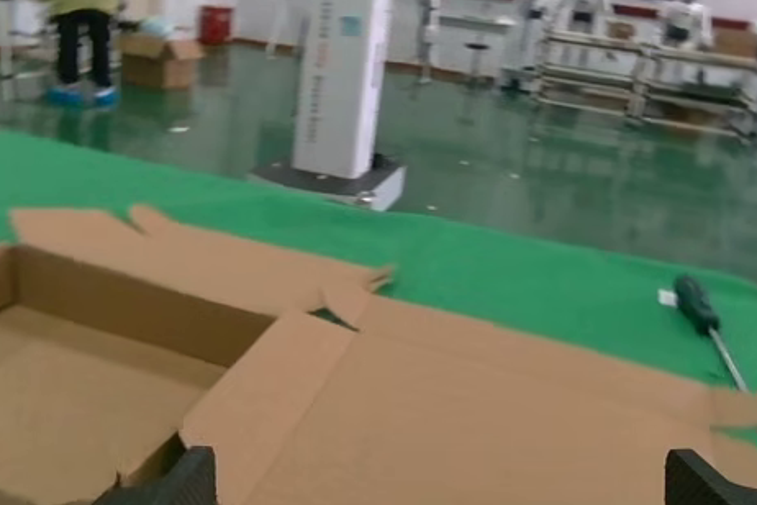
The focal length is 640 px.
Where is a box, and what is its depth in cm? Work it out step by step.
Location: (156, 63)
Endpoints: (122, 61), (197, 61)
Size in pixels = 197 - 122 = 75 px
True size ~ 61.3 cm
Depth = focal length * true size / size in pixels = 640 * 61.3 / 75 = 523.1 cm
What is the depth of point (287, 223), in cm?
76.1
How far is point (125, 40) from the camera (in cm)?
519.6
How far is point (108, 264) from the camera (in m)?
0.496
